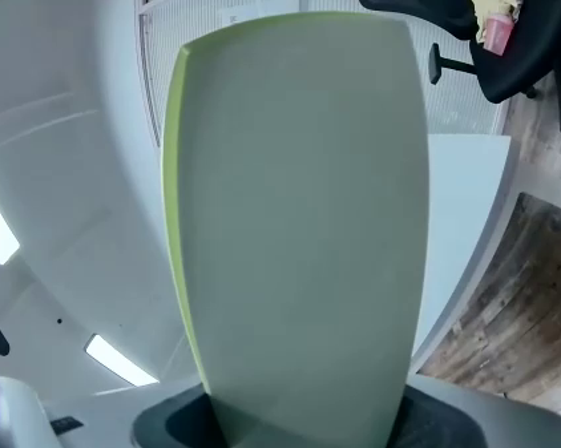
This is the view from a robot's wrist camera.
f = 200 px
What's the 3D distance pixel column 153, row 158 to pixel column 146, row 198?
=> 44.1 cm
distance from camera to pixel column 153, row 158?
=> Its depth is about 157.0 cm.
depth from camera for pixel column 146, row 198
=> Around 181.3 cm.
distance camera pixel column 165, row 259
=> Approximately 223.5 cm.
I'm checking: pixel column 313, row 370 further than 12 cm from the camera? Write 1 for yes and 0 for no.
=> 0
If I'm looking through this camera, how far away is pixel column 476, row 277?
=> It's roughly 22.5 cm from the lens.
